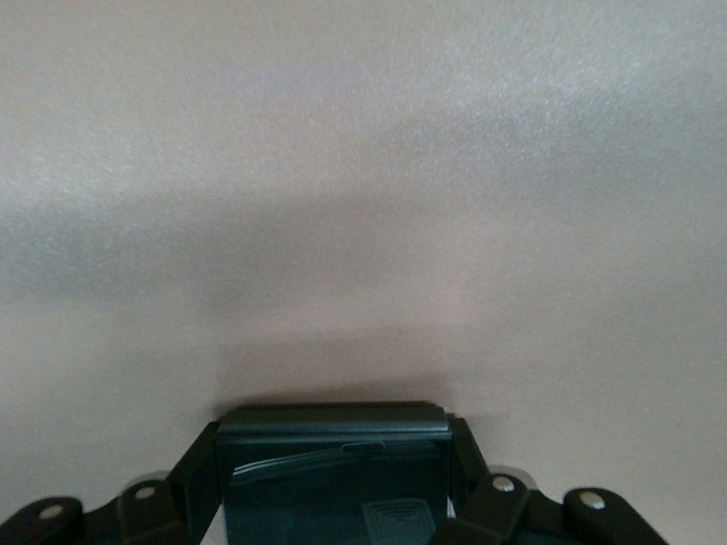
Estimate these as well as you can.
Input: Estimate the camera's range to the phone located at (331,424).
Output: 5.1 in
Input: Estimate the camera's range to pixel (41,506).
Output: 3.9 in
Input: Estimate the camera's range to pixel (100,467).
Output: 5.9 in
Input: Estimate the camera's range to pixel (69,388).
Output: 5.7 in
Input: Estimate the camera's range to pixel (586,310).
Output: 5.5 in
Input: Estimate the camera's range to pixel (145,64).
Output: 4.8 in
